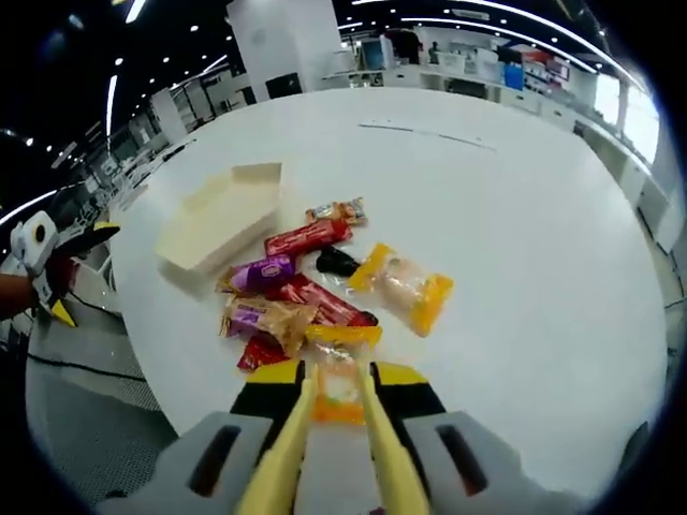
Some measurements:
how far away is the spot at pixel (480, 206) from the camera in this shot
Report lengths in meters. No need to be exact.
Roughly 0.22 meters from the viewpoint.

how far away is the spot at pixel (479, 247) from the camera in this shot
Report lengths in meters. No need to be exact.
Roughly 0.19 meters from the viewpoint.

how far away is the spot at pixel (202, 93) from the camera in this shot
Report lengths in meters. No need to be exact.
Roughly 3.73 meters from the viewpoint.

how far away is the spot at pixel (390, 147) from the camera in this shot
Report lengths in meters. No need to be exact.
Roughly 0.34 meters from the viewpoint.

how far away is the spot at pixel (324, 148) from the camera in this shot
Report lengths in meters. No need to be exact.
Roughly 0.38 meters from the viewpoint.

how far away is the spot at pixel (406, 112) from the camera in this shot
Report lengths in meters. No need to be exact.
Roughly 0.47 meters from the viewpoint.

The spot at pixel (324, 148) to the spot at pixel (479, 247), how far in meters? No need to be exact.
Around 0.32 meters.

